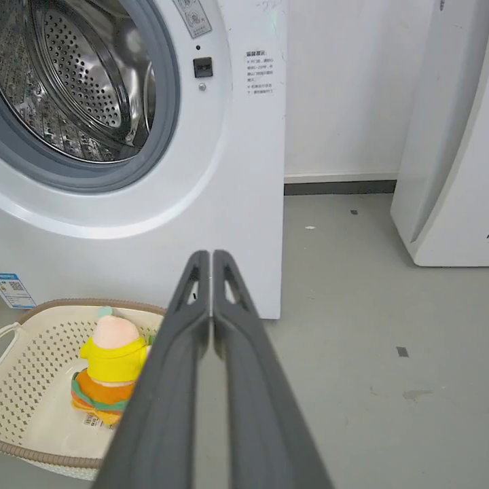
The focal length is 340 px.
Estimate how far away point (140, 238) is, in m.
0.559
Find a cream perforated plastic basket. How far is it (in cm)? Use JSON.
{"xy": [20, 418], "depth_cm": 53.7}
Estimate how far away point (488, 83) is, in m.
0.475
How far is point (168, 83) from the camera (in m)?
0.417
